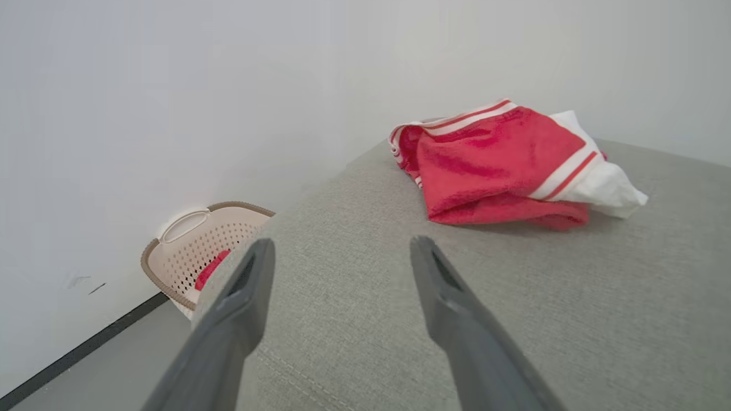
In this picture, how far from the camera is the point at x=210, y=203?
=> 757 mm.
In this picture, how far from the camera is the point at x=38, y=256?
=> 526 mm.
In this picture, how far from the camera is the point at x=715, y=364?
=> 206 mm.
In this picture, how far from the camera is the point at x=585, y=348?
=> 225 mm.
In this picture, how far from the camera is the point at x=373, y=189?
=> 389 mm.
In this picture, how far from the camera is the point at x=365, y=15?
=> 750 mm.
